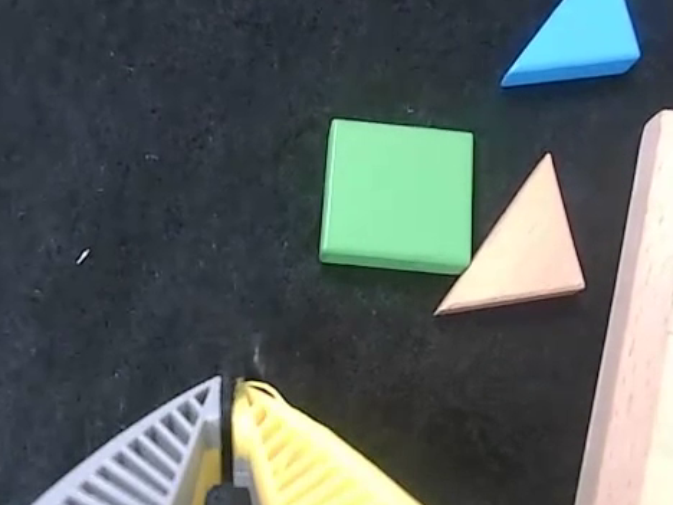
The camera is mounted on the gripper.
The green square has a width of 3.4 cm.
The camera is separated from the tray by 14.4 cm.
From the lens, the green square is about 15.4 cm away.
